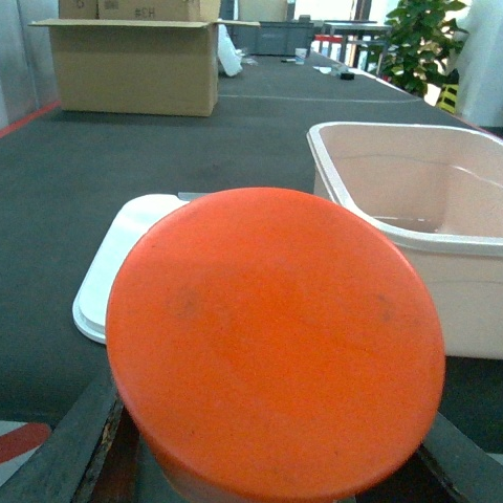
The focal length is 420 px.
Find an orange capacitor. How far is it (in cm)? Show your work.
Location: (278, 351)
Opposite edges: (107, 345), (443, 345)
Span in pixels = 443 - 107 = 336 px
True span ≈ 5.2 cm
Distance from the camera = focal length · true span / span in pixels = 420 · 5.2 / 336 = 6.5 cm
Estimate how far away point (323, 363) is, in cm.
6.1
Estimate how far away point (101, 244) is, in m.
0.591
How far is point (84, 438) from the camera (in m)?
0.067
